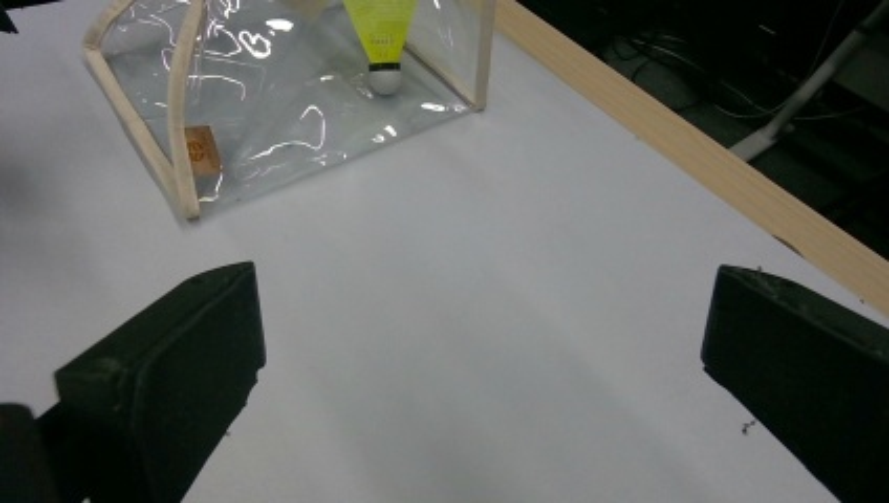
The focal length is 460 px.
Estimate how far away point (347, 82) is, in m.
0.392
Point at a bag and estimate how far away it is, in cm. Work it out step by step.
Position in the image: (248, 105)
Edge pixels: (116, 108), (479, 108)
Apparent span = 479 - 116 = 363 px
Real span: about 27.9 cm
Distance = focal length * real span / apparent span = 460 * 27.9 / 363 = 35.4 cm
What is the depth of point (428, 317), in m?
0.275
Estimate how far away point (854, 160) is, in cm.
144.5
